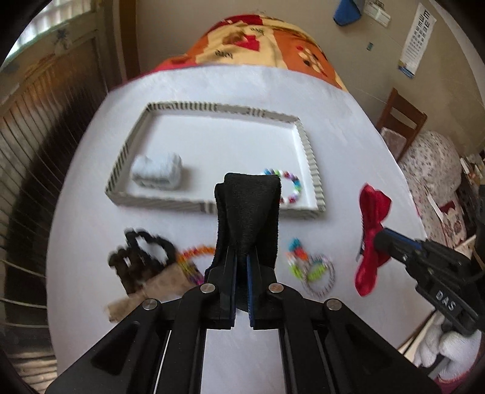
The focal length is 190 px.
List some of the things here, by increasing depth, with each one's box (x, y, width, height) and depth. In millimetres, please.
brown cloth: [105, 264, 91, 58]; 192 mm
colorful beaded bracelet: [177, 245, 39, 40]; 230 mm
light blue folded cloth: [131, 153, 51, 37]; 243 mm
colorful beaded bracelet: [287, 239, 48, 59]; 252 mm
colorful beaded bracelet: [261, 169, 41, 35]; 299 mm
white tray: [105, 102, 220, 116]; 336 mm
brown cloth: [380, 127, 27, 34]; 788 mm

